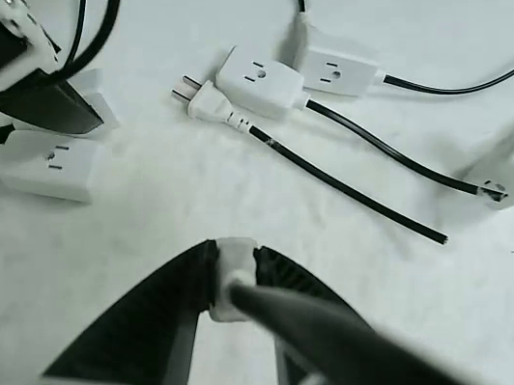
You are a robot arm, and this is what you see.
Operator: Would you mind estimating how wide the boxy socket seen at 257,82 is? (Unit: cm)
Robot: Around 3.2 centimetres
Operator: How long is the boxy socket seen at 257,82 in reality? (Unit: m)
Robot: Around 0.050 metres
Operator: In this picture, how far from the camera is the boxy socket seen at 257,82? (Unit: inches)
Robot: Around 10.2 inches
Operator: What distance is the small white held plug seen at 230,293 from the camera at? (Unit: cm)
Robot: Around 11.3 centimetres
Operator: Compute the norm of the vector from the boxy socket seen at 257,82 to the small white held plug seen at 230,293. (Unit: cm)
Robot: Around 17.1 centimetres
